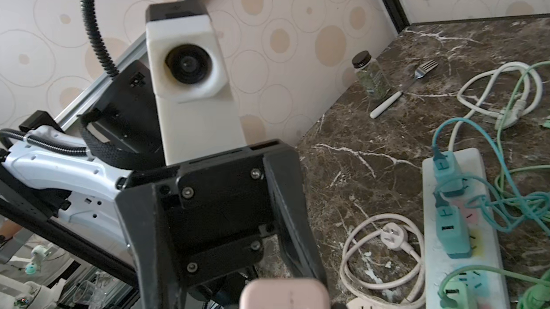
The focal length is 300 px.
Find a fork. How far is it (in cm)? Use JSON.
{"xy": [430, 65], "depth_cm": 65.8}
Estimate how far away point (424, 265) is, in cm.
38.4
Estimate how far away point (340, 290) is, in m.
0.456
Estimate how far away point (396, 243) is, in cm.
42.9
